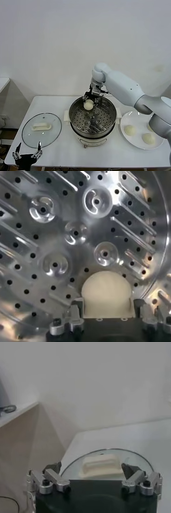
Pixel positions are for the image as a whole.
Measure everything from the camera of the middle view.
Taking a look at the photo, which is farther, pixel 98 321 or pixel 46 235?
pixel 46 235

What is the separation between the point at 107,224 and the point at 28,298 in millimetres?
151

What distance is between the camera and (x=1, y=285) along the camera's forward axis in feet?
0.763

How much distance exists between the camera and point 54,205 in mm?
231

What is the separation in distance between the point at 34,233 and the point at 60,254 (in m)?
0.043

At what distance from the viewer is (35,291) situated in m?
0.242

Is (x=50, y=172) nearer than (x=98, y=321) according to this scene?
No

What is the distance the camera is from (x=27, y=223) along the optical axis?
0.229 m

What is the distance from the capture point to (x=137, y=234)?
0.829 feet

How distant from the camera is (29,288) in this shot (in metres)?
0.240

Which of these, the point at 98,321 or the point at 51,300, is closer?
the point at 98,321

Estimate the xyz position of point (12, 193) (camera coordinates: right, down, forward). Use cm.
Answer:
(-8.9, -7.8, 22.2)

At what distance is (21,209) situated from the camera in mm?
226

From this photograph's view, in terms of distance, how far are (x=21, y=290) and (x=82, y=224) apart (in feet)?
0.402

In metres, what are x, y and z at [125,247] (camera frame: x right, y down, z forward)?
(0.060, -0.013, 0.253)

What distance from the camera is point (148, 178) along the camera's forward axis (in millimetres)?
238

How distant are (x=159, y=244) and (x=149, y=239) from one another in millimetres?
17
